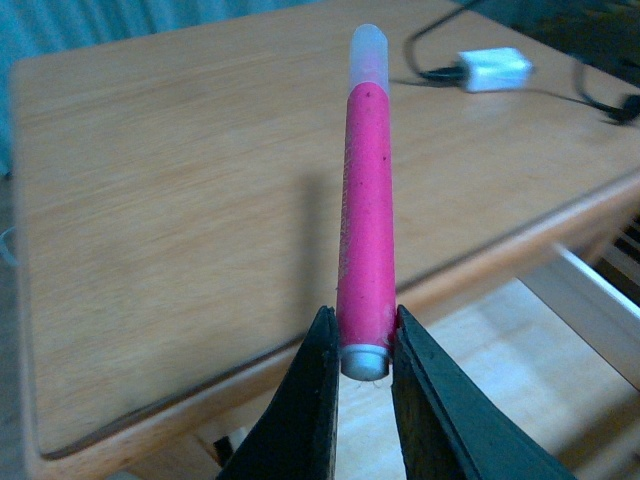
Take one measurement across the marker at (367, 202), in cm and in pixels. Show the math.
True size: about 1.5 cm
Endpoints: (342, 202), (392, 202)
Size in the image = 392 - 342 = 50 px
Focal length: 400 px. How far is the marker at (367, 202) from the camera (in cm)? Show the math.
Depth = focal length * true size / size in the image = 400 * 1.5 / 50 = 12.0 cm
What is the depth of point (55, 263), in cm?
21.1
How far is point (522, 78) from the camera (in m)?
0.339
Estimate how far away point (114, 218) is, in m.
0.234
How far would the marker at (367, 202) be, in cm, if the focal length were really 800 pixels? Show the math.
Depth = focal length * true size / size in the image = 800 * 1.5 / 50 = 24.0 cm
